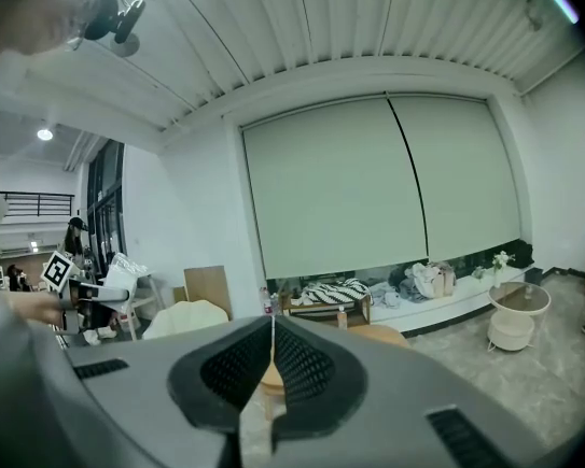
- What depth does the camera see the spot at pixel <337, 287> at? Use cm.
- ~137.1 cm
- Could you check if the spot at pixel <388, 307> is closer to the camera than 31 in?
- no
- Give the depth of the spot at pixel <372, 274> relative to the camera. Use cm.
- ~196.9 cm
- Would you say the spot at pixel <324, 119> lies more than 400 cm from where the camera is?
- no
